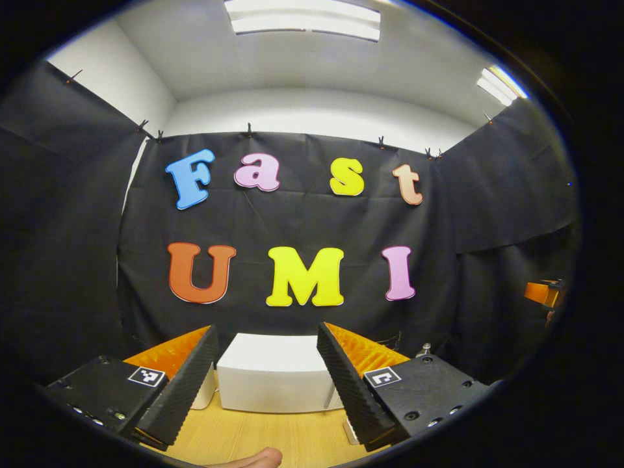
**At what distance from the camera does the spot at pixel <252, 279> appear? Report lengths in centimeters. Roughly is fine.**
Roughly 84 cm from the viewpoint.

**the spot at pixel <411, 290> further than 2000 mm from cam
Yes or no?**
No.

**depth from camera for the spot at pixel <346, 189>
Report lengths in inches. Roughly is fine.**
Approximately 41 in.

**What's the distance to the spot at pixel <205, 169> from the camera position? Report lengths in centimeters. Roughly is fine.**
Estimated at 91 cm.

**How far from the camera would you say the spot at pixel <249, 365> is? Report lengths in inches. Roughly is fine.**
About 16 in.

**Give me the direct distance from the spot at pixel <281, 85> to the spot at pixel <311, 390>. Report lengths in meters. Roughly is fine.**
It's about 2.63 m.

